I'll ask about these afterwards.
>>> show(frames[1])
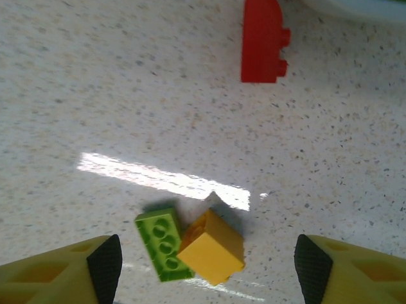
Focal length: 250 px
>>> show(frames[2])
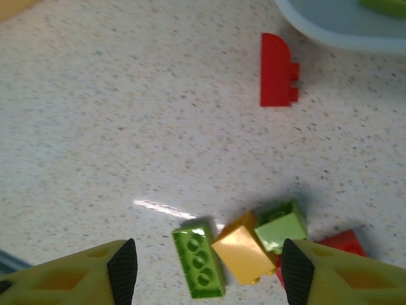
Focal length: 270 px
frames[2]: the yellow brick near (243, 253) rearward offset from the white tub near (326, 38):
2.6 in
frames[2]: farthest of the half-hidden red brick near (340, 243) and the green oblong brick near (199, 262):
the green oblong brick
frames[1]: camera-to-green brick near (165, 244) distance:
8.2 in
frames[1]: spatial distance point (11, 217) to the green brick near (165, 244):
5.8 in
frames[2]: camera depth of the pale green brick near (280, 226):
7.2 in
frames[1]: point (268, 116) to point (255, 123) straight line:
0.4 in
